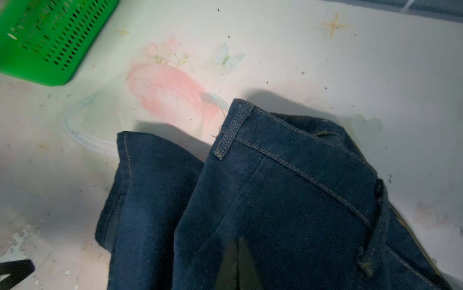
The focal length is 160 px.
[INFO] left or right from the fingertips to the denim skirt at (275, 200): Right
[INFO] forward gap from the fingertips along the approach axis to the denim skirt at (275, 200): 0.04m
